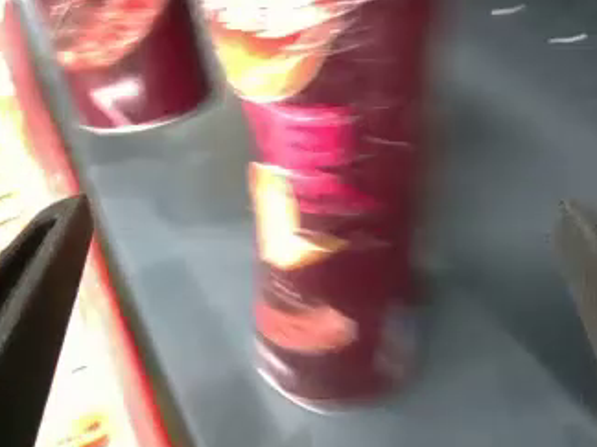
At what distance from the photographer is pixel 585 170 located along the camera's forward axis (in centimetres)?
35.4

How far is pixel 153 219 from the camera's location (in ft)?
1.08

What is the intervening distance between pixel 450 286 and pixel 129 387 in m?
0.15

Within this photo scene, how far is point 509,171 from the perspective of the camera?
0.35m

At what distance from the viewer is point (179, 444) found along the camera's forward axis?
23.5 cm

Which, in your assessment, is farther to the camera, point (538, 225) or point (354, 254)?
point (538, 225)

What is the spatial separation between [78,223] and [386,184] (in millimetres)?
95

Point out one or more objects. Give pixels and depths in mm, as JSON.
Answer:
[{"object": "held can", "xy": [111, 15], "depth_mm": 232}, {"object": "upright can", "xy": [332, 181], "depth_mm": 176}]

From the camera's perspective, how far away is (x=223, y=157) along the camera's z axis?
0.37 m

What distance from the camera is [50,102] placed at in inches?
16.62

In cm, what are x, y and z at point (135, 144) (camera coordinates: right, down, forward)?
(-10.6, -5.1, 38.8)

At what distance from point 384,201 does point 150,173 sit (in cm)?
21.3

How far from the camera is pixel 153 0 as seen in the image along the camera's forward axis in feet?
0.77

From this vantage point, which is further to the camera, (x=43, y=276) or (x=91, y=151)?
(x=91, y=151)

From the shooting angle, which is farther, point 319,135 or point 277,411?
point 277,411

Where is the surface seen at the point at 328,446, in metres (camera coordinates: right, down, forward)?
(0.012, 0.087, 0.233)

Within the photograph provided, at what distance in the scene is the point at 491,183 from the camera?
34.7 cm

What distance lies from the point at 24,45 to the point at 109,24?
28.5cm
